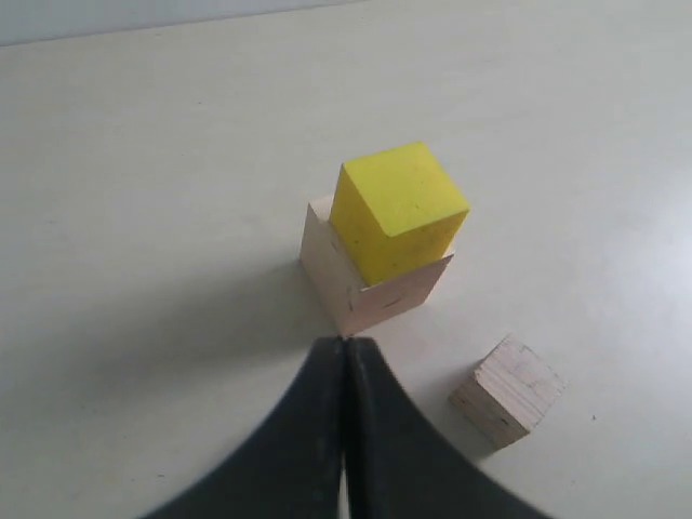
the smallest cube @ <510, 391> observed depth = 35.7 centimeters
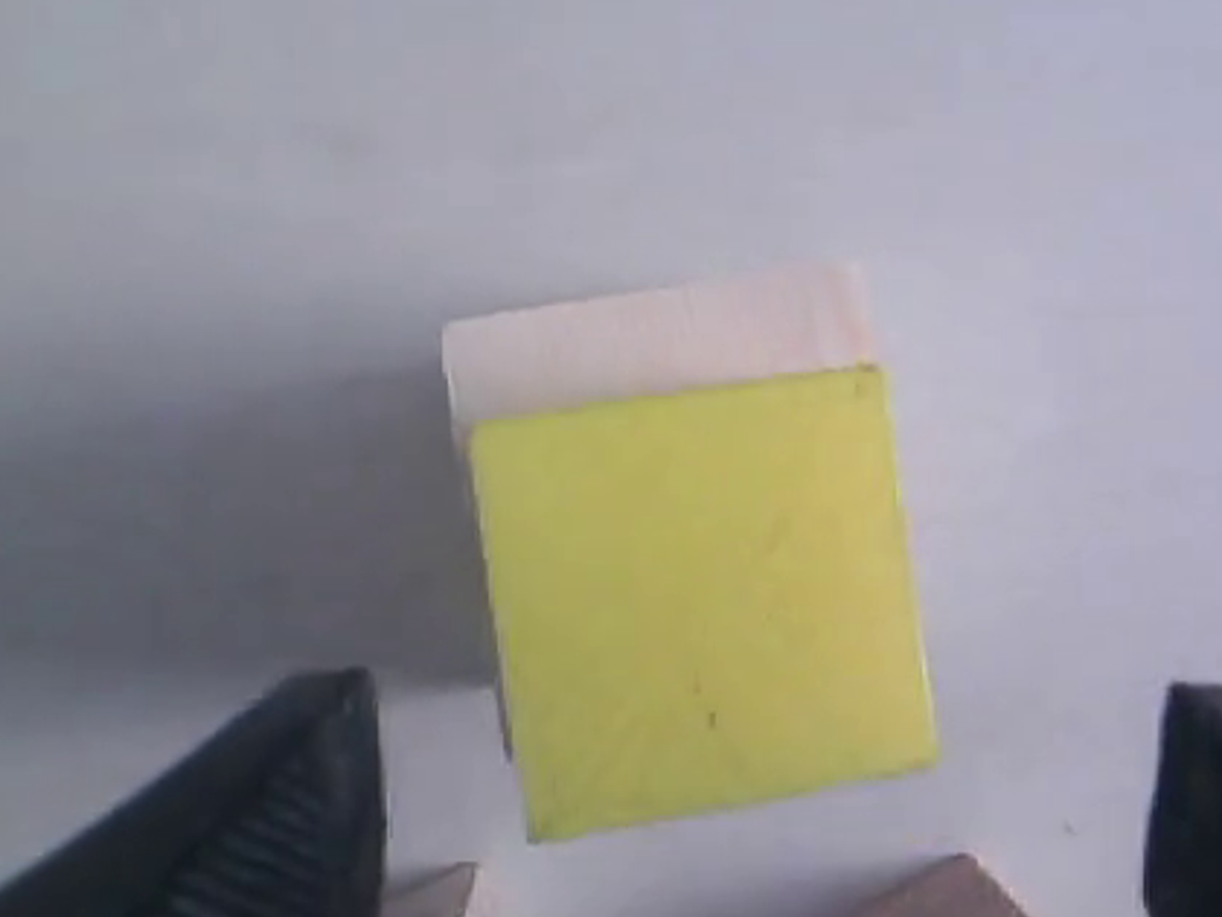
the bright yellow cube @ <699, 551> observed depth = 20.3 centimeters
